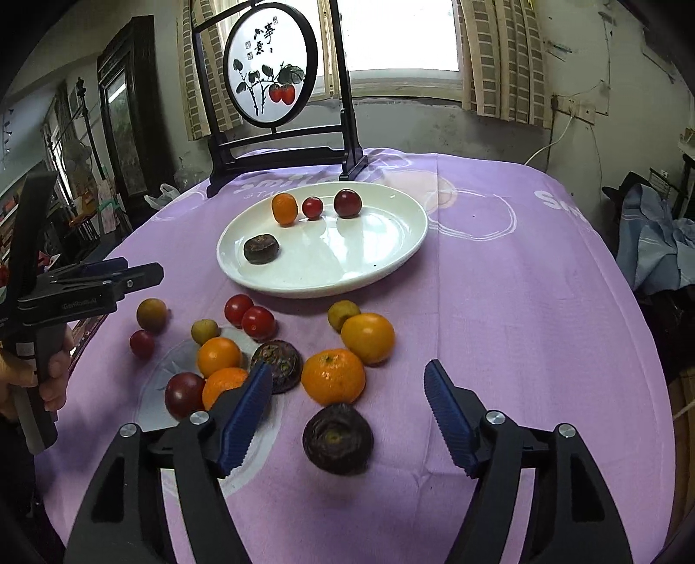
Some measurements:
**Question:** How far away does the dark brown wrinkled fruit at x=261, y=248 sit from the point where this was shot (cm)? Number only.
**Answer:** 28.8

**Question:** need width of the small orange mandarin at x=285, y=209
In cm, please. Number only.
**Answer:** 3.6

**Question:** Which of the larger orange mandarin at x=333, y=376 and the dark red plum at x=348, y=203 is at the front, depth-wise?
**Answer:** larger orange mandarin

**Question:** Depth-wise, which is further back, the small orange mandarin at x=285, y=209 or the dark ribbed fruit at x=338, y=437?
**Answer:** small orange mandarin

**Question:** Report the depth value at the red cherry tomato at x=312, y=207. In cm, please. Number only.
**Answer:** 35.3

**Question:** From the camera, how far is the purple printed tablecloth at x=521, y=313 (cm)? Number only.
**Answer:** 21.1

